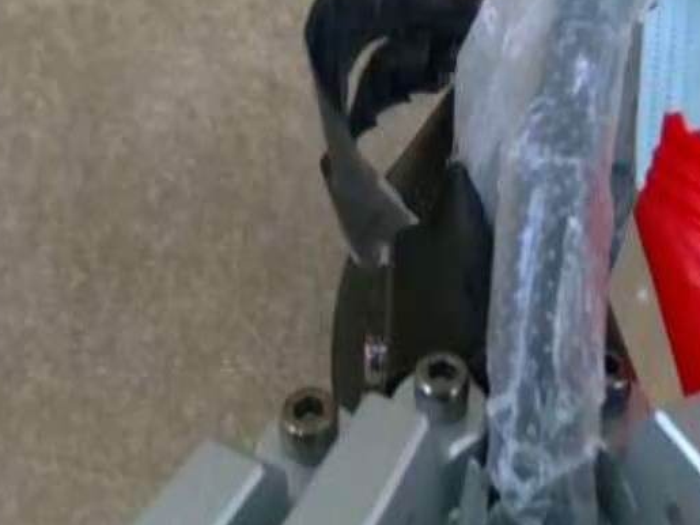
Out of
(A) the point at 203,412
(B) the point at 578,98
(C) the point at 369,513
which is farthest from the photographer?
(A) the point at 203,412

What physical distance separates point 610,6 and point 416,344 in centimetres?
5.5

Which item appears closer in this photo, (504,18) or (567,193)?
(567,193)

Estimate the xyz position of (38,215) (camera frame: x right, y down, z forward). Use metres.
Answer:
(-0.180, -0.021, 0.403)

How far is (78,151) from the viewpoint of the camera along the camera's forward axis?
0.414m

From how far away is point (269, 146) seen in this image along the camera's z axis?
1.444ft

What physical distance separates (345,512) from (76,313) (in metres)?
0.352

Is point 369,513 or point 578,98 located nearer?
point 369,513

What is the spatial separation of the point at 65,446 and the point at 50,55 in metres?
0.179

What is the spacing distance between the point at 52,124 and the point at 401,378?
0.362 meters

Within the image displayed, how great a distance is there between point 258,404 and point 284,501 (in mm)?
321

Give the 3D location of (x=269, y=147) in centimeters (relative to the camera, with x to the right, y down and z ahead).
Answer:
(-5.2, -5.7, 44.0)

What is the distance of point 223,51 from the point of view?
0.447 m

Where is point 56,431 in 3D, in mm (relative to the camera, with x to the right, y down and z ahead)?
(-159, 69, 381)

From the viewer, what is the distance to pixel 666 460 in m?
0.085

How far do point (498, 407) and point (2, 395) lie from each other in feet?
1.165

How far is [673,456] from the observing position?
0.083 metres

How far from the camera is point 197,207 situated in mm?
422

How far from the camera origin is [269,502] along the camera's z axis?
8.8 centimetres

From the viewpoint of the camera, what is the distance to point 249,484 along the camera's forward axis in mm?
85

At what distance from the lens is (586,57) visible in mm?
103

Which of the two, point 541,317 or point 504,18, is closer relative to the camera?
point 541,317

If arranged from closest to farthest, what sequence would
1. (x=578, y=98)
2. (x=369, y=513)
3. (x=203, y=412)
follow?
(x=369, y=513)
(x=578, y=98)
(x=203, y=412)
